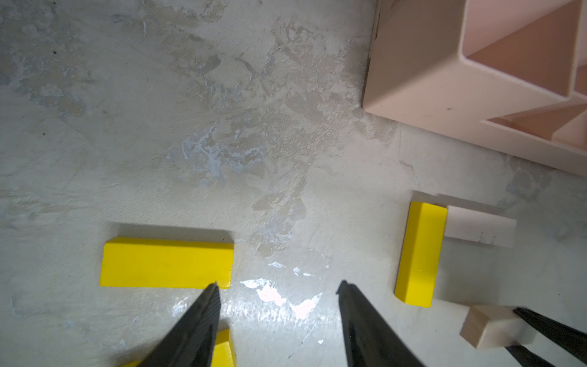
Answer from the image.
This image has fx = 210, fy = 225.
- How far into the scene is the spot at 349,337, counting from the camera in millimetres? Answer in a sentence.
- The distance between the lens and the spot at 349,337 is 86 mm.
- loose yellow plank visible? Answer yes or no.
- Yes.
